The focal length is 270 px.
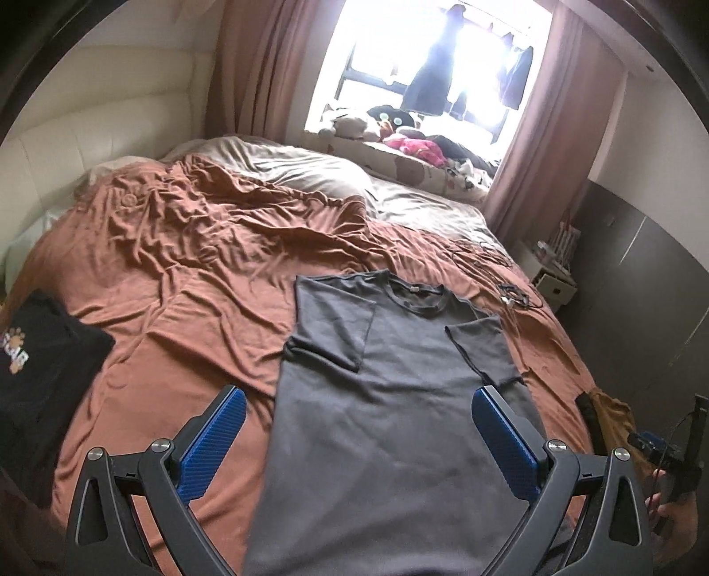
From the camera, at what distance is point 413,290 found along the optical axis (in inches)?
27.06

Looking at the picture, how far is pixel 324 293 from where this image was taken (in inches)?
23.52

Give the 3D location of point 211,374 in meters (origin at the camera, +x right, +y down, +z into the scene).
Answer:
(-0.227, 0.105, 0.377)

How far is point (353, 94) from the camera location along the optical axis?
1.716 meters

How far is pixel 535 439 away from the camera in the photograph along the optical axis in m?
0.067

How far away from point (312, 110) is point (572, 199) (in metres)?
1.826

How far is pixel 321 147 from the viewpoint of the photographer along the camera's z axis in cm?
140.1

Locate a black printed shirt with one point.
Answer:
(40,367)

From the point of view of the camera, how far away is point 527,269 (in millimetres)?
1413

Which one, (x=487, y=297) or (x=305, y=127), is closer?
(x=487, y=297)

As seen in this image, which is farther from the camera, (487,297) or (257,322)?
(487,297)

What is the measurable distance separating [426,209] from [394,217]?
305 mm

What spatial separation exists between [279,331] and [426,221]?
0.862 metres

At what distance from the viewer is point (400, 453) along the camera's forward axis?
0.360m

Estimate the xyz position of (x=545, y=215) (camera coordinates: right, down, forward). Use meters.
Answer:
(1.271, -0.619, 1.425)

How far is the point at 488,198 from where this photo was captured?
146.0 centimetres

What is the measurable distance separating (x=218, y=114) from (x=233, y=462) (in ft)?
5.764

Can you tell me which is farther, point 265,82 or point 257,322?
point 265,82
